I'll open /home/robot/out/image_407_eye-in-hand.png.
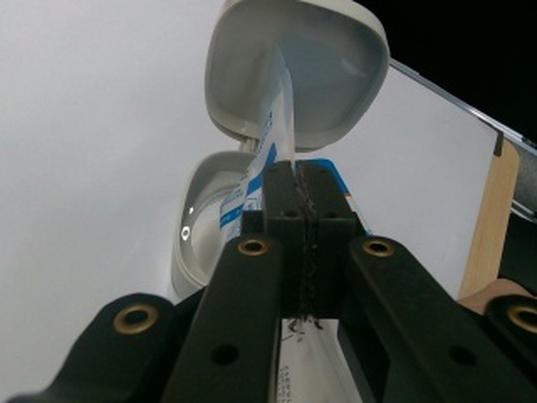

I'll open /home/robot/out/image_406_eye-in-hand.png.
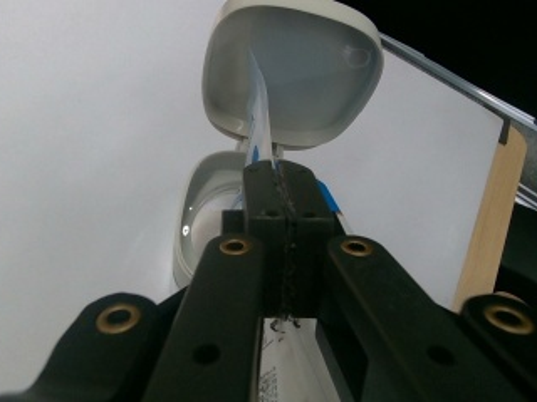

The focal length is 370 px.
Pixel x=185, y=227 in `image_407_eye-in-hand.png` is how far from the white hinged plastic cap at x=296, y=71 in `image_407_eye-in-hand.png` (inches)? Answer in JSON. {"estimate_in": 3.3}
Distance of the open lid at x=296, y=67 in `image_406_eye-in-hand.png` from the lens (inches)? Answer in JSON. {"estimate_in": 6.2}
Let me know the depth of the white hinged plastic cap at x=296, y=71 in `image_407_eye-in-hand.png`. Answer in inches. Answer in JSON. {"estimate_in": 6.1}
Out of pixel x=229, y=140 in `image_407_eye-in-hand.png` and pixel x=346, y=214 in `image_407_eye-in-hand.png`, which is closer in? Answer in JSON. {"estimate": "pixel x=346, y=214 in `image_407_eye-in-hand.png`"}
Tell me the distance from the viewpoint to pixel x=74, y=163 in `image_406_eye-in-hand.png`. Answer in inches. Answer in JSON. {"estimate_in": 10.8}
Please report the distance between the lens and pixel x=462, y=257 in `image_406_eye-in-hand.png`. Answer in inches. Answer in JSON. {"estimate_in": 12.9}
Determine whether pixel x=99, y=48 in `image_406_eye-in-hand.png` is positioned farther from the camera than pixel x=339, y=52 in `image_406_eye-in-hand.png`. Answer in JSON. {"estimate": true}
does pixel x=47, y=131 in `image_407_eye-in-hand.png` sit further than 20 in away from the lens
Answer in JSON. {"estimate": false}
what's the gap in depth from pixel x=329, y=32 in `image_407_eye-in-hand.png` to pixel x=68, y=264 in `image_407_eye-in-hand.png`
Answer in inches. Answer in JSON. {"estimate_in": 3.8}
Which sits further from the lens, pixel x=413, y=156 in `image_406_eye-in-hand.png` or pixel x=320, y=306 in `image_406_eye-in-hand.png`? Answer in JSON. {"estimate": "pixel x=413, y=156 in `image_406_eye-in-hand.png`"}
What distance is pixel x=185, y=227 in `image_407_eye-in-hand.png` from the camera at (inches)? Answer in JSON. {"estimate_in": 6.5}
